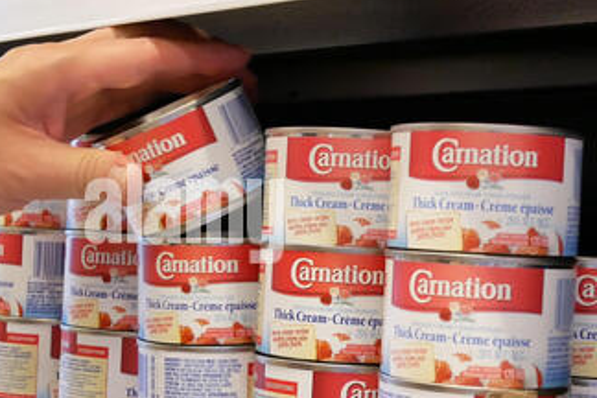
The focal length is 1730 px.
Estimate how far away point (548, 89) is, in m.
0.993
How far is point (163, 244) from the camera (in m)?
0.864
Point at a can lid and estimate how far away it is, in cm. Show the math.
Location: (487, 128)
Opposite edges: (393, 126), (581, 137)
Span in pixels = √((581 - 393)² + (137 - 126)²) = 188 px
Real span ≈ 8.2 cm
Distance = focal length · real span / span in pixels = 1730 · 8.2 / 188 = 75.5 cm
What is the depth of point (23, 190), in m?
0.901
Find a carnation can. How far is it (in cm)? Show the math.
Location: (478, 319)
Opposite edges: (386, 314), (570, 325)
Span in pixels = √((570 - 386)² + (325 - 314)²) = 184 px
Real span ≈ 8.1 cm
Distance = focal length · real span / span in pixels = 1730 · 8.1 / 184 = 76.2 cm
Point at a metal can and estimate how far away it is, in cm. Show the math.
Location: (485, 188)
Opposite edges: (391, 183), (579, 194)
Span in pixels = √((579 - 391)² + (194 - 183)²) = 188 px
Real span ≈ 8.3 cm
Distance = focal length · real span / span in pixels = 1730 · 8.3 / 188 = 76.4 cm
